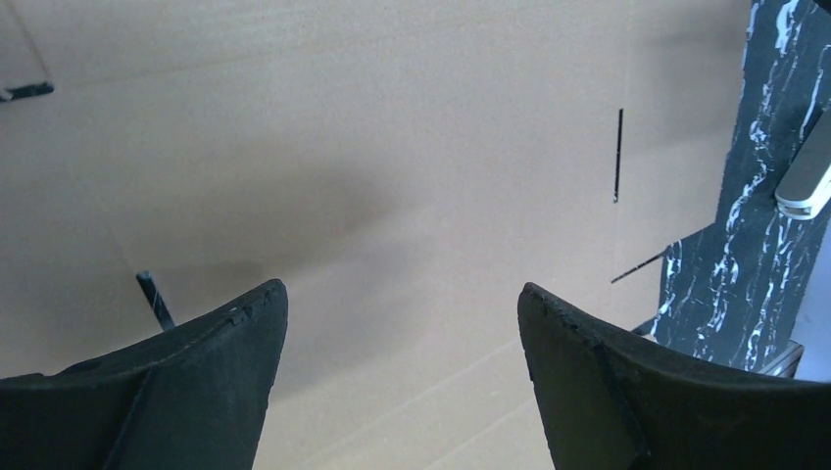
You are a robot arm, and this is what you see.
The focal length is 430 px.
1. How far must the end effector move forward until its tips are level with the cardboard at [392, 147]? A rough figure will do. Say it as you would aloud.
six centimetres
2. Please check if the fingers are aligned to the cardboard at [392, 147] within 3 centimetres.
yes
